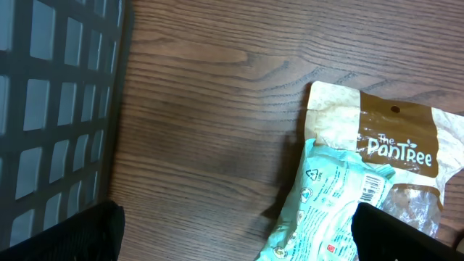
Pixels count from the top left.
left or right of the jaws: the PanTree pouch @ (x=403, y=134)
=> right
What's the forward offset of the PanTree pouch @ (x=403, y=134) from the fingertips along the tool axis? (in cm) No need to be exact.
=> 10 cm
What direction, left or right, puts the gripper in line with the teal packet @ (x=337, y=182)?
=> right
How much more forward travel do the fingers need to be level with the teal packet @ (x=337, y=182)? (in cm) No need to be exact.
=> 7 cm
